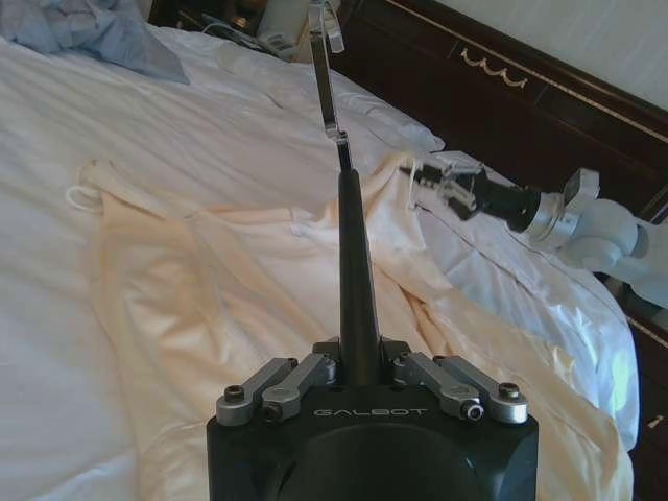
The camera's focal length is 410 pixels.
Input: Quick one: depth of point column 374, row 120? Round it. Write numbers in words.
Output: One hundred forty-nine centimetres
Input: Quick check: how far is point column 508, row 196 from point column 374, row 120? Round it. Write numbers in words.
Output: One hundred centimetres
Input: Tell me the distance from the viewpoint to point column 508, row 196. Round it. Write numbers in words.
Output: Fifty-eight centimetres
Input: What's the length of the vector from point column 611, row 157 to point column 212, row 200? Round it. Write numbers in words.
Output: One hundred seventy-eight centimetres
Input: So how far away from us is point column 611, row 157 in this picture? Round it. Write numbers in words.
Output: One hundred seventy-two centimetres
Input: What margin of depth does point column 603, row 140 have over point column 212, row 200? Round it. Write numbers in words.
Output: One hundred fourteen centimetres
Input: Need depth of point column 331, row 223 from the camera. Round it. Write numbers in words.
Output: Sixty-three centimetres
